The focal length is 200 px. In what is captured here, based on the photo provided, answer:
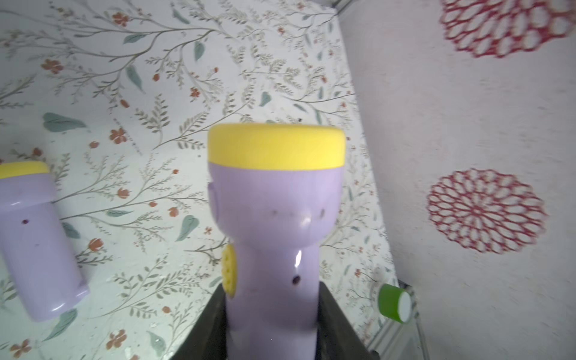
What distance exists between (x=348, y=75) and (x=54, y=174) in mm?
516

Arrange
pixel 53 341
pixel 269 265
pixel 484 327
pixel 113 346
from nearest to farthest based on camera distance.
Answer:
pixel 269 265, pixel 53 341, pixel 113 346, pixel 484 327

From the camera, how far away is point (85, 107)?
0.688 ft

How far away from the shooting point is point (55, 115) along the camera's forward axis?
0.197m

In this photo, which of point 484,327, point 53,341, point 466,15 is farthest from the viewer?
point 484,327

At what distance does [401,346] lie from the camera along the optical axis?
48.0 cm

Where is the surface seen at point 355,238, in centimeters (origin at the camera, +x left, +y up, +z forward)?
(-17.0, -11.7, 42.0)

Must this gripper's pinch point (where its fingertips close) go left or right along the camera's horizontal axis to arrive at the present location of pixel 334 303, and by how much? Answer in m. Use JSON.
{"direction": "right", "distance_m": 0.024}

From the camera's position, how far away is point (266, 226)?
6.1 cm

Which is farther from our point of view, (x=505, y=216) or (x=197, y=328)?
(x=505, y=216)

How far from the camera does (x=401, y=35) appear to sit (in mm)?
465

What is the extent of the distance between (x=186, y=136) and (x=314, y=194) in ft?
0.790

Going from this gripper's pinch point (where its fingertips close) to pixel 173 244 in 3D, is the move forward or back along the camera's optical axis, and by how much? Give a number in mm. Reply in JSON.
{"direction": "forward", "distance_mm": 144}

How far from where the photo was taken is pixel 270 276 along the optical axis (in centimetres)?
6.5

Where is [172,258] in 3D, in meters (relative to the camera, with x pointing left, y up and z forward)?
(0.120, -0.088, 0.237)

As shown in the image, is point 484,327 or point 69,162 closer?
point 69,162

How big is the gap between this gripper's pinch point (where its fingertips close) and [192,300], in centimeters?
19.8

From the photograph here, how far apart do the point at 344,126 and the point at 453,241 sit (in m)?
0.359

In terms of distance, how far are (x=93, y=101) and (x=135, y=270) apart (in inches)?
6.90

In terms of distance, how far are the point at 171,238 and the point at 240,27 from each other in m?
0.311

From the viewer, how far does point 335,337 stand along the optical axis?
0.067 metres

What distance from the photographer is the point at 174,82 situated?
25.9 centimetres

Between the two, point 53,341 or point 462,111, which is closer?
point 53,341

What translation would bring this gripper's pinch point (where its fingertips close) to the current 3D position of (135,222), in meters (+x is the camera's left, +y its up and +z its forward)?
(0.152, 0.005, 0.126)

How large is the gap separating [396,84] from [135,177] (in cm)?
56.7

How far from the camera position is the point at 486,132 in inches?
15.23

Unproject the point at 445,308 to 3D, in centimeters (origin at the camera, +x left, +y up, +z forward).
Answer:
(-43.1, -30.8, 50.7)
